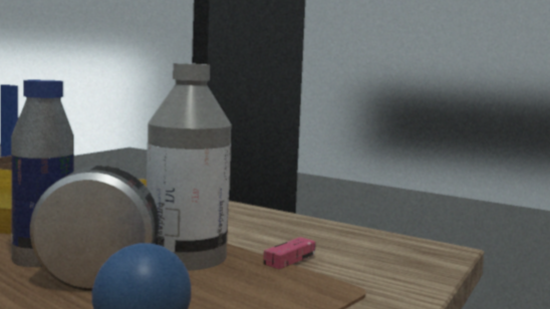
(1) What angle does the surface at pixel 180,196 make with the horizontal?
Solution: 90 degrees
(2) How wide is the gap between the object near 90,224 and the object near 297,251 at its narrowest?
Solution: 4 inches
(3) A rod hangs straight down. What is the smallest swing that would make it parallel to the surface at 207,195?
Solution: 0 degrees
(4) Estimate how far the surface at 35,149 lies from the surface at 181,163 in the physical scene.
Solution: 4 inches
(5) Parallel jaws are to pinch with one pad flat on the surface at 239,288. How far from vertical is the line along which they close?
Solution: 0 degrees
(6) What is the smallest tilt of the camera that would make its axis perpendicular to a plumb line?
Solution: 9 degrees
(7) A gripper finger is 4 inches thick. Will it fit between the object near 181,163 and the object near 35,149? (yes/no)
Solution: No
